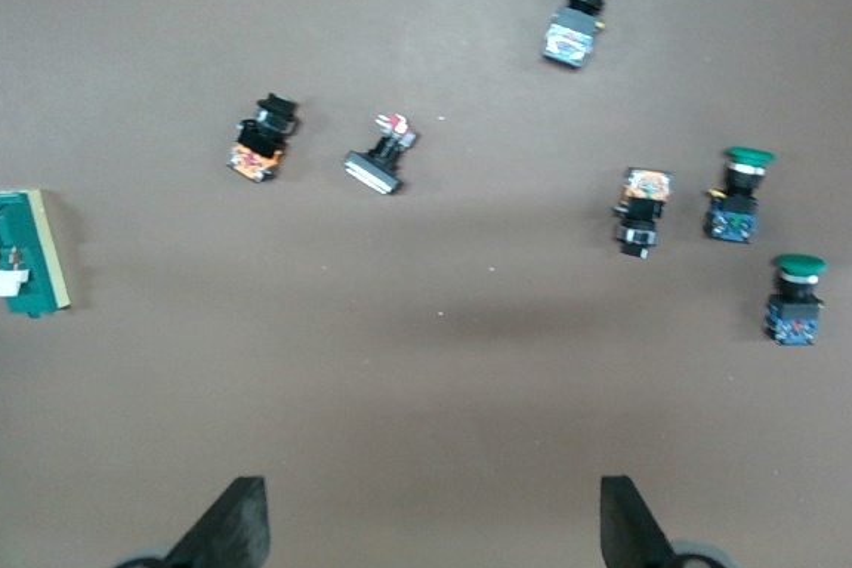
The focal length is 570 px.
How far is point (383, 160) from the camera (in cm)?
50.3
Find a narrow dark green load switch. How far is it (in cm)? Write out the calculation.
Position in the image: (27, 277)
Opposite edges: (3, 192), (34, 317)
Span in pixels = √((34 - 3)² + (317 - 192)²) = 129 px
Actual span ≈ 12.4 cm
Distance = focal length · actual span / span in pixels = 570 · 12.4 / 129 = 54.8 cm
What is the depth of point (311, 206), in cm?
54.5
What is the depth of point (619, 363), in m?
0.56
